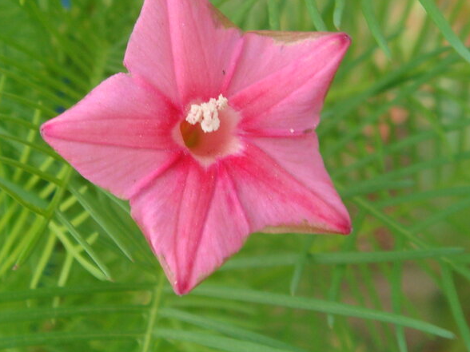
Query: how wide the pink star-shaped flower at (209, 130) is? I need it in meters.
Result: 0.018 m.
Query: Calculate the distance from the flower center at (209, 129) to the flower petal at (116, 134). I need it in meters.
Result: 0.007 m.
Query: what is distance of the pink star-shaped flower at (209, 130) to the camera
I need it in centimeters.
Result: 7.3 cm.
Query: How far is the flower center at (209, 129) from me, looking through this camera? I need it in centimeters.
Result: 7.2 cm.
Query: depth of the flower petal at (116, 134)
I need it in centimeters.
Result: 7.0 cm.
